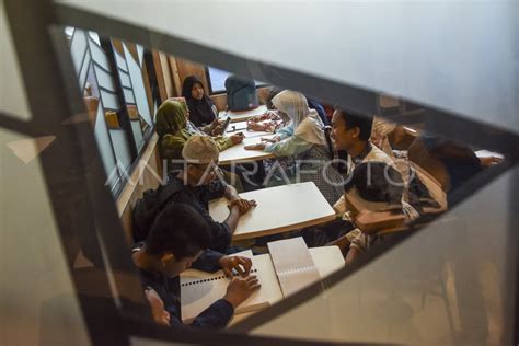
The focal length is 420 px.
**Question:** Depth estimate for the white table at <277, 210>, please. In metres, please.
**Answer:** 2.67

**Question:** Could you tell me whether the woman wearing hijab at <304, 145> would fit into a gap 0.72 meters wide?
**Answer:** Yep.

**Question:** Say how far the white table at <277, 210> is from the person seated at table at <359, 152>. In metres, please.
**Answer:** 0.63

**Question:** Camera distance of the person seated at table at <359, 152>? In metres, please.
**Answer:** 2.61

